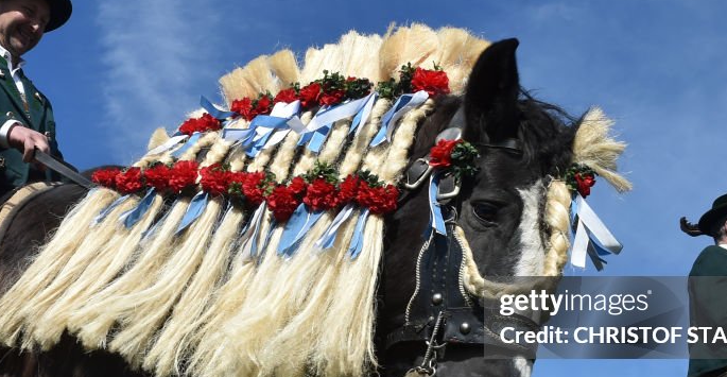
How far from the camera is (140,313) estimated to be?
11.2 ft

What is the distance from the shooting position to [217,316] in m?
3.40

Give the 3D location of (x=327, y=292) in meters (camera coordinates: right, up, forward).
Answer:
(-0.13, -0.37, 3.40)

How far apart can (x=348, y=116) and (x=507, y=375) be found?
1.27m

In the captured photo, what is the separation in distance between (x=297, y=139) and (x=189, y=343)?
3.15 feet

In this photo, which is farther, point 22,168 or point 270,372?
point 22,168

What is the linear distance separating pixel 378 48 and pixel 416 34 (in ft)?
0.59

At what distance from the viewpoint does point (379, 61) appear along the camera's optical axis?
4.04m

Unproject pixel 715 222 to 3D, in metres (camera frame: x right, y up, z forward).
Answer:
(2.71, -0.26, 7.25)

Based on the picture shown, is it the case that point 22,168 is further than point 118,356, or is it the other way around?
point 22,168

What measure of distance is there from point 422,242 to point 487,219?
25 centimetres

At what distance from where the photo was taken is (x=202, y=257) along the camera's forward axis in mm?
3622

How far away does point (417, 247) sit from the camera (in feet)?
11.3

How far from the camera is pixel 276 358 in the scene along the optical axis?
3.25m

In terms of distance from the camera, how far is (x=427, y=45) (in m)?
4.05

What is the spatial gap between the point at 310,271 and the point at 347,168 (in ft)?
1.50

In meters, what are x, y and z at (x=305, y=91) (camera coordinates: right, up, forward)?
(-0.24, 0.40, 3.99)

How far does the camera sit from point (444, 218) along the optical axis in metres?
3.43

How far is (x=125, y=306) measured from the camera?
341 centimetres

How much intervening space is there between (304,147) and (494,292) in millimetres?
1055
